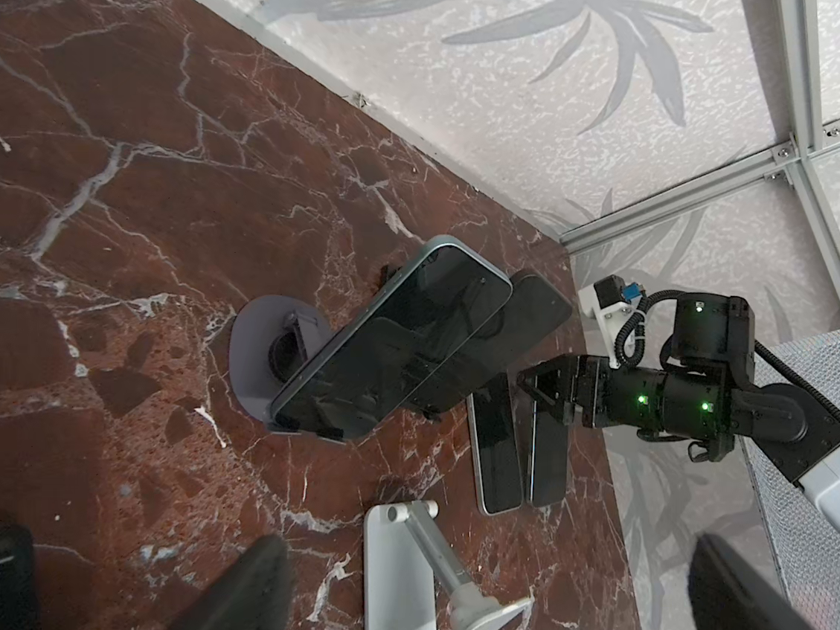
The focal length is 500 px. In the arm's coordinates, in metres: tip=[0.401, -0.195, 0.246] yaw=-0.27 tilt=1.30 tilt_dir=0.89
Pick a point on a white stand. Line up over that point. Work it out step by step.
White stand: pixel (406, 547)
Spot straight below the gripper: (18, 620)
Offset right in the image ≈ 0.214 m
Offset up in the image ≈ 0.050 m
Image right, in the arm's axes = (cos(yaw), sin(yaw)) = (cos(-0.27), sin(-0.27)) = (0.964, -0.267)
Image up, in the arm's axes = (-sin(yaw), cos(yaw)) = (0.267, 0.964)
Move = offset right × image right + offset up × image up = 0.214 × (0.964, -0.267) + 0.050 × (0.267, 0.964) = (0.220, -0.009) m
Target = tip + move = (0.401, -0.195) + (0.220, -0.009) = (0.621, -0.204) m
Length of the move = √(0.220² + (-0.009)²) = 0.220 m
Lined up already (within 0.02 m)? 0.220 ≥ 0.02, so no
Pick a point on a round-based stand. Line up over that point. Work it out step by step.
Round-based stand: pixel (282, 330)
Spot straight below the gripper: (18, 620)
Offset right in the image ≈ 0.079 m
Offset up in the image ≈ 0.159 m
Image right, in the arm's axes = (cos(yaw), sin(yaw)) = (cos(-0.27), sin(-0.27)) = (0.964, -0.267)
Image up, in the arm's axes = (-sin(yaw), cos(yaw)) = (0.267, 0.964)
Move = offset right × image right + offset up × image up = 0.079 × (0.964, -0.267) + 0.159 × (0.267, 0.964) = (0.119, 0.132) m
Target = tip + move = (0.401, -0.195) + (0.119, 0.132) = (0.520, -0.063) m
Length of the move = √(0.119² + 0.132²) = 0.178 m
Lined up already (within 0.02 m)? 0.178 ≥ 0.02, so no
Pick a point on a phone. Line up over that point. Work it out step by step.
Phone: pixel (495, 439)
Spot straight below the gripper: (18, 620)
Offset right in the image ≈ 0.332 m
Offset up in the image ≈ 0.157 m
Image right, in the arm's axes = (cos(yaw), sin(yaw)) = (cos(-0.27), sin(-0.27)) = (0.964, -0.267)
Image up, in the arm's axes = (-sin(yaw), cos(yaw)) = (0.267, 0.964)
Move = offset right × image right + offset up × image up = 0.332 × (0.964, -0.267) + 0.157 × (0.267, 0.964) = (0.362, 0.063) m
Target = tip + move = (0.401, -0.195) + (0.362, 0.063) = (0.763, -0.132) m
Length of the move = √(0.362² + 0.063²) = 0.367 m
Lined up already (within 0.02 m)? 0.367 ≥ 0.02, so no
